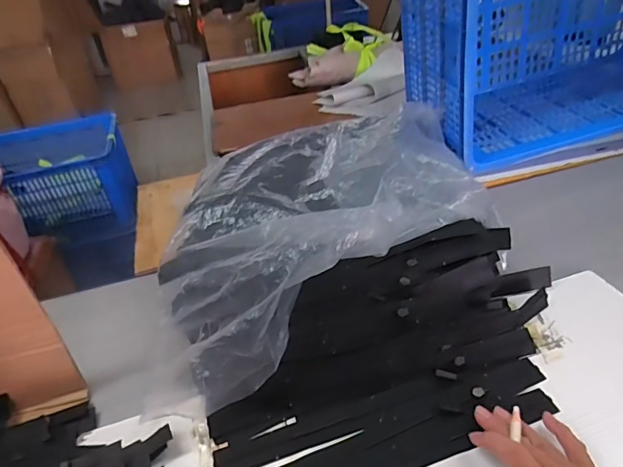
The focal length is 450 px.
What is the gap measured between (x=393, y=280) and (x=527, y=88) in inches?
29.33

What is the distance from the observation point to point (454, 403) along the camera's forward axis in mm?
474

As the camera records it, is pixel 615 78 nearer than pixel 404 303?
No

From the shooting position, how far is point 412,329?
516 millimetres

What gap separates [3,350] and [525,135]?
914 millimetres

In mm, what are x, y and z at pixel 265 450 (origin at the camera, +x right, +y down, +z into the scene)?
(-47, 224, 465)

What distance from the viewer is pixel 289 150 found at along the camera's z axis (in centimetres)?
70.5

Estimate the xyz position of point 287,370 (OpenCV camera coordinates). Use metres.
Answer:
(-0.027, 0.158, 0.519)

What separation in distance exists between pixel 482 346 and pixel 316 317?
0.642 feet

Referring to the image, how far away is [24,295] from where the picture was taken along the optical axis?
18.27 inches

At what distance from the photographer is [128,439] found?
0.496 metres

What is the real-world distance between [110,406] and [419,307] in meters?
0.456

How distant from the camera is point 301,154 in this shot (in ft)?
2.265

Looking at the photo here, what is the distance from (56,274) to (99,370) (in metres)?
0.892

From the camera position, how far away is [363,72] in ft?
4.168

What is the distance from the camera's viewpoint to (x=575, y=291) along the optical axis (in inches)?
24.94

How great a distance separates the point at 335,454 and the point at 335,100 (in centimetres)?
88.5

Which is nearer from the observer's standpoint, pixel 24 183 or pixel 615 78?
pixel 615 78

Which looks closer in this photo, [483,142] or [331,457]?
[331,457]

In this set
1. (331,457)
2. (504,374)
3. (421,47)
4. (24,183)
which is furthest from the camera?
(24,183)

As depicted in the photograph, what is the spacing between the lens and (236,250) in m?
0.514

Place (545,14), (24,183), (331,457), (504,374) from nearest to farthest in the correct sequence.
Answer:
1. (331,457)
2. (504,374)
3. (545,14)
4. (24,183)

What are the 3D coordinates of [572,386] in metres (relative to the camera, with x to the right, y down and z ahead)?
(0.381, 0.224, 0.655)
